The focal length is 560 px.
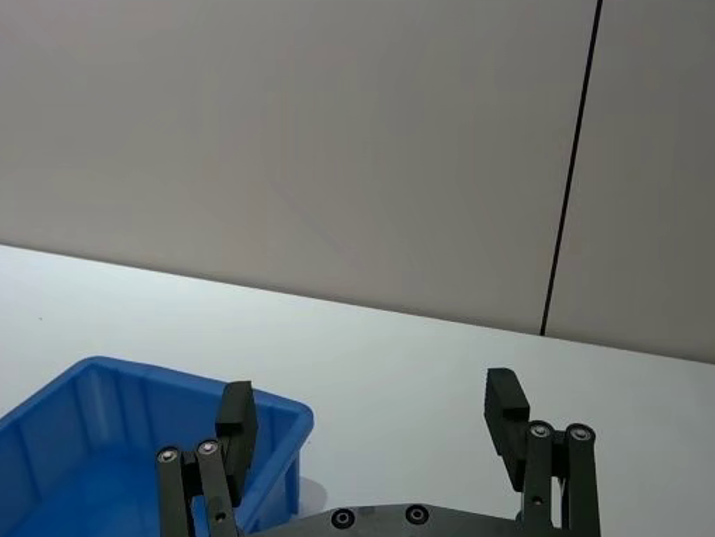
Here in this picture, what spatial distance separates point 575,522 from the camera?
0.122 m

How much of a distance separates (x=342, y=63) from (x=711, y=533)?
478 millimetres

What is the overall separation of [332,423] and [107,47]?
47.5 centimetres

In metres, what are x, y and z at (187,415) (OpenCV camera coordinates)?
(-0.118, 0.102, 0.386)

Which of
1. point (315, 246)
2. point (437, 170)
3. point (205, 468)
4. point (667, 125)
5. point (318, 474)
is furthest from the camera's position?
point (315, 246)

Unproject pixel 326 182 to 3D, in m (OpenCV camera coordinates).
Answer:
(-0.033, -0.092, 0.586)

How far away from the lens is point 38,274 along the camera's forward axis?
662mm

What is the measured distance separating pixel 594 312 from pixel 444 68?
0.916 feet

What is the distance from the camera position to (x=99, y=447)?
41.1 centimetres

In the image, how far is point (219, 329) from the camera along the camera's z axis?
57.3cm

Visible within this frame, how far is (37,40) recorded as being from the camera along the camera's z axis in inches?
24.31

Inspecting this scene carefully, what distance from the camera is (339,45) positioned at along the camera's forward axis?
0.527 m

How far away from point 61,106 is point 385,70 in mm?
398

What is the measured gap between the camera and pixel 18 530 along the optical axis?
0.353m

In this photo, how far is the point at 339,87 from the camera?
1.782 ft

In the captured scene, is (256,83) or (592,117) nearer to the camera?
(592,117)

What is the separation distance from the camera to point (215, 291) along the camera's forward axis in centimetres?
64.9

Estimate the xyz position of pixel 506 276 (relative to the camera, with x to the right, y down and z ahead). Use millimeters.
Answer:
(151, 7, 563)

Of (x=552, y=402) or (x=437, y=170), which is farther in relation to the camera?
(x=437, y=170)

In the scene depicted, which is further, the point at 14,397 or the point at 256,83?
the point at 256,83

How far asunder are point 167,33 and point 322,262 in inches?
11.72

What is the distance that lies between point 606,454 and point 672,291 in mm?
182

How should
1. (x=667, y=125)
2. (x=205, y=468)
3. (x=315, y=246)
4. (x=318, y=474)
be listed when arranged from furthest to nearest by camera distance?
1. (x=315, y=246)
2. (x=667, y=125)
3. (x=318, y=474)
4. (x=205, y=468)
